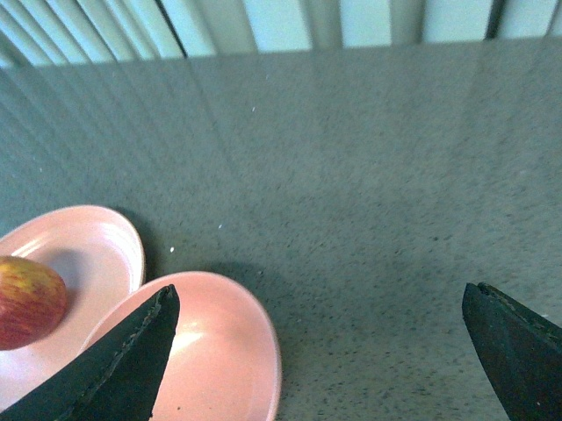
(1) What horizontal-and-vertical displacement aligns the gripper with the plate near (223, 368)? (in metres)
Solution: I'd say 0.05 meters to the left and 0.16 meters down.
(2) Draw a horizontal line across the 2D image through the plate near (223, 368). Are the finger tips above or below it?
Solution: The finger tips appear above the plate near (223, 368) in the 2D image.
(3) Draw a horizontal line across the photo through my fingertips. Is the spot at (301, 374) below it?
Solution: Yes.
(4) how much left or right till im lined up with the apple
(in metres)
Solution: Roughly 0.21 meters to the left.
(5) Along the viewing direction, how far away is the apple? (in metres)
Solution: 0.28 meters.
